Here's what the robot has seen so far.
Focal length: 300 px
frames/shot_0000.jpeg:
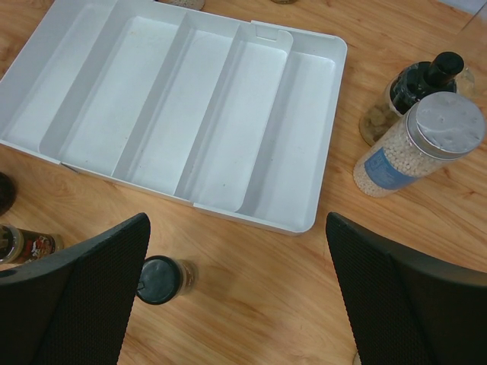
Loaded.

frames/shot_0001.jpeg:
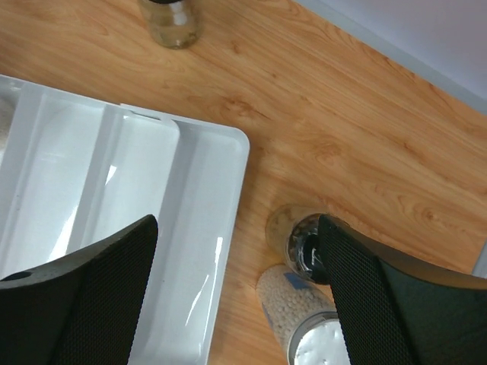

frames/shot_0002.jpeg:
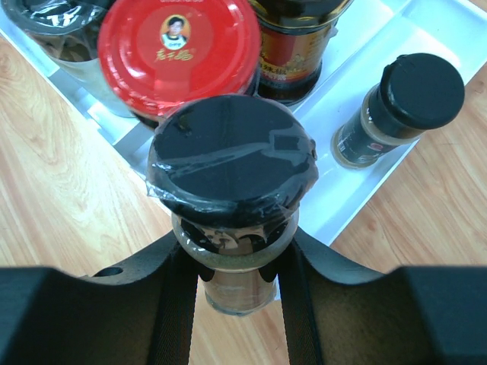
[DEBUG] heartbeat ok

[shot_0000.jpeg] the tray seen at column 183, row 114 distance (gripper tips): 291 millimeters.
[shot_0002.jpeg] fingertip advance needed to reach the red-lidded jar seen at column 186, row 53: 31 millimeters.
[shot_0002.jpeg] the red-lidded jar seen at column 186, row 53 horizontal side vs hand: Left.
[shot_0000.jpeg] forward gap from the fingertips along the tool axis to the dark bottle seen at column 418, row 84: 178 millimeters.
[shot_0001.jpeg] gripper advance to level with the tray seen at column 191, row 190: 128 millimeters.
